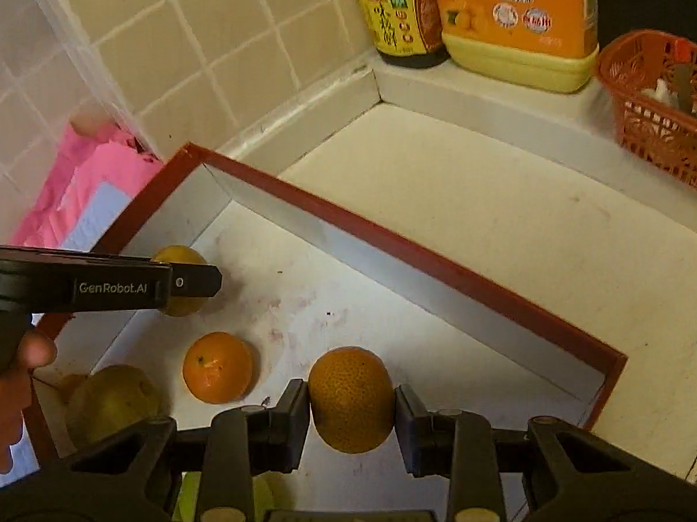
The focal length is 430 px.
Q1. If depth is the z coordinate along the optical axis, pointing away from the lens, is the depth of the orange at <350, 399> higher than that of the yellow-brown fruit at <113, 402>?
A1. No.

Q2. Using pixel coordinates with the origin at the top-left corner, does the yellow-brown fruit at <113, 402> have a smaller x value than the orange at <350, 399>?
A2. Yes.

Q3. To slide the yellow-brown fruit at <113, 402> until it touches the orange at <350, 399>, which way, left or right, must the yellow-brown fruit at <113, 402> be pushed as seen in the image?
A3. Right.

